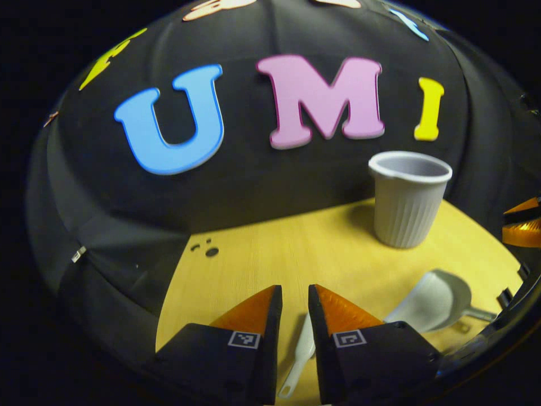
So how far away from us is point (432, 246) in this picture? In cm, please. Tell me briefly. In camera coordinates, point (432, 246) has a depth of 35 cm.
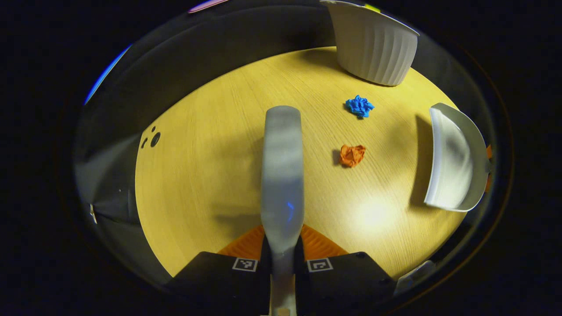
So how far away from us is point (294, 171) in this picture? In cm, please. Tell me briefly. In camera coordinates, point (294, 171) has a depth of 11 cm.
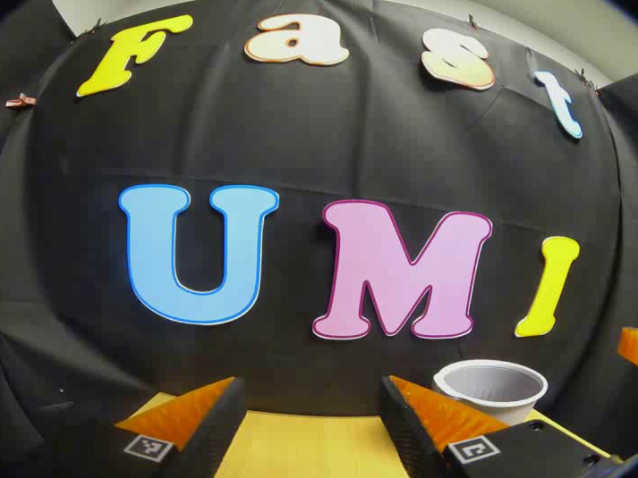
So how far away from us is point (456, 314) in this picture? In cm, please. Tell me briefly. In camera coordinates, point (456, 314) has a depth of 51 cm.
